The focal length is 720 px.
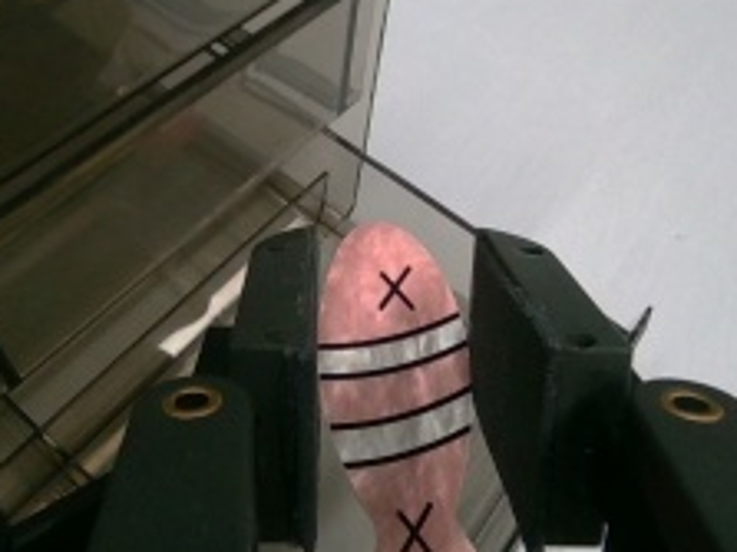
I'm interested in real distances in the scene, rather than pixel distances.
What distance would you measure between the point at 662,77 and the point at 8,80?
194mm

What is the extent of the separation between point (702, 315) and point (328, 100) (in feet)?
0.33

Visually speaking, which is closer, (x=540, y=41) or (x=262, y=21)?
(x=262, y=21)

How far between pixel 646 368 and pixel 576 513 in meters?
0.09

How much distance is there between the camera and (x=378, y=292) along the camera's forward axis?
9.7 centimetres

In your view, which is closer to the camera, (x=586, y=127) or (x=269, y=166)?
(x=269, y=166)

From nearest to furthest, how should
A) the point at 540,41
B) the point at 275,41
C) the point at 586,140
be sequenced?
the point at 275,41
the point at 586,140
the point at 540,41

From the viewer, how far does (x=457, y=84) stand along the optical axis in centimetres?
20.1

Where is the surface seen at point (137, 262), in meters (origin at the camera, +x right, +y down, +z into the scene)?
(-0.034, -0.002, 0.105)

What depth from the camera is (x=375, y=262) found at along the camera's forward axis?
99 mm

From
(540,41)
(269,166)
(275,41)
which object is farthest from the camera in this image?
(540,41)

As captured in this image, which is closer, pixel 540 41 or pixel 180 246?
pixel 180 246

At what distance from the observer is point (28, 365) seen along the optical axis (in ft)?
0.32

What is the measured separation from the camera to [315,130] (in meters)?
0.13

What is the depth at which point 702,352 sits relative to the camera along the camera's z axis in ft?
0.53

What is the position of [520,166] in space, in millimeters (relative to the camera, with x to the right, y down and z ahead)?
(39, -28, 186)

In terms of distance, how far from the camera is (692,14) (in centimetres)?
23.3

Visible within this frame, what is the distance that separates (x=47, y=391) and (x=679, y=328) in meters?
0.13

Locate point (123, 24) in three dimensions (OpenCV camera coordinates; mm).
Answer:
(-27, -27, 76)

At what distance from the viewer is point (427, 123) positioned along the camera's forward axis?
0.626 ft

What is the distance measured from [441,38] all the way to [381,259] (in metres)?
0.13

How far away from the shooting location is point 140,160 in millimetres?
91
